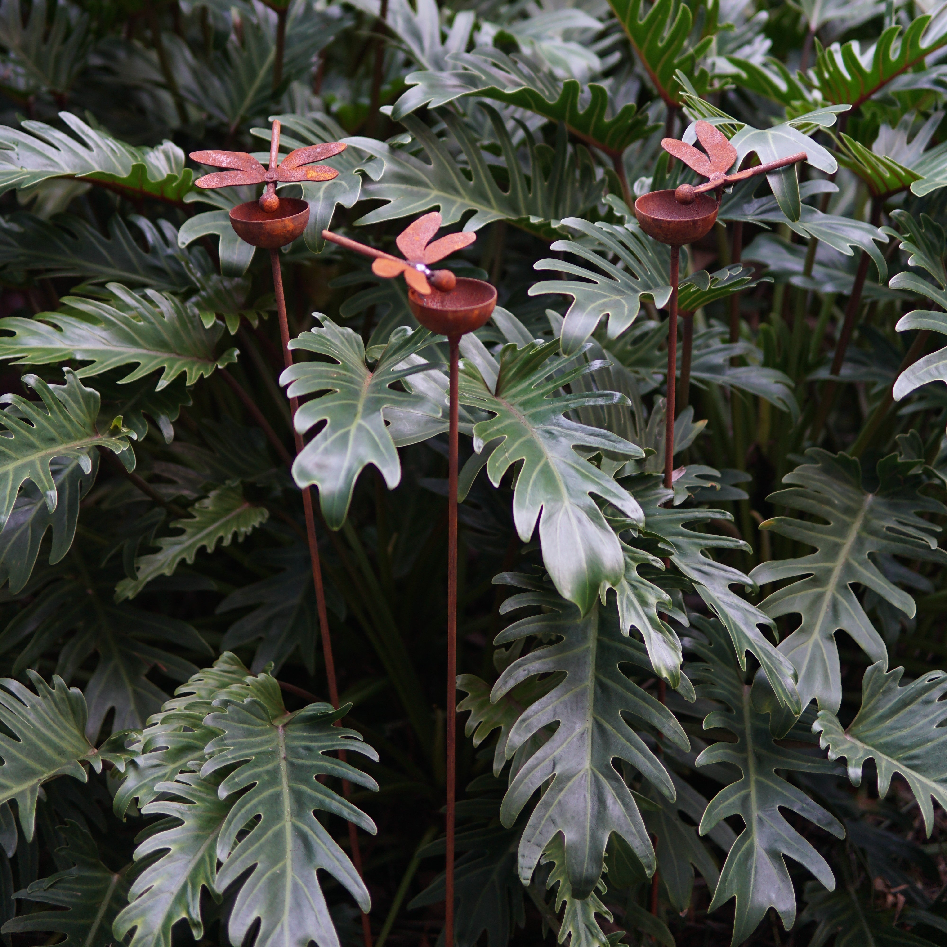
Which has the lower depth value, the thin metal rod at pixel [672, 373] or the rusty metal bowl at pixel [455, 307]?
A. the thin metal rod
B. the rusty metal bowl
B. the rusty metal bowl
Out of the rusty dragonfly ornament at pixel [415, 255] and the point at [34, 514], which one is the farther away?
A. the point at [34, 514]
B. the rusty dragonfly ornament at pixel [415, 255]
A. the point at [34, 514]
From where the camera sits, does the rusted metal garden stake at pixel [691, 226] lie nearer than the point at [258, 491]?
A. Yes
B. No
A. Yes
